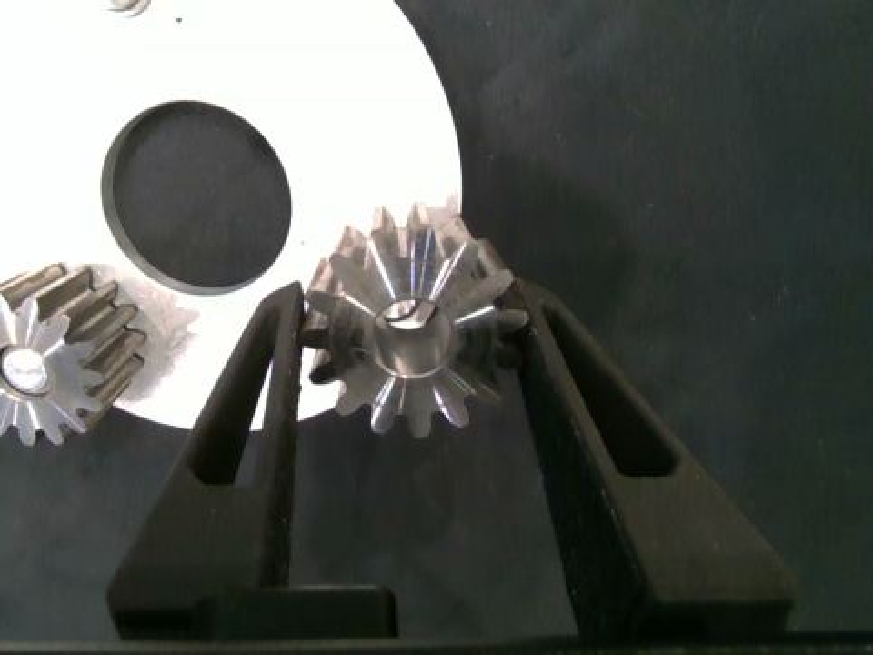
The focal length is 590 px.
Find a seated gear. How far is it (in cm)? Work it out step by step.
Pixel: (39, 372)
Edge pixels: (11, 281), (78, 432)
Size in the image = √((78 − 11)² + (432 − 281)²) = 165 px
Real size ≈ 4.1 cm
Distance = focal length × real size ÷ size in the image = 590 × 4.1 ÷ 165 = 14.7 cm
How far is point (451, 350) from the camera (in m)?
0.109
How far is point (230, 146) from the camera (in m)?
0.156
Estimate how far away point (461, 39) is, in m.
0.143
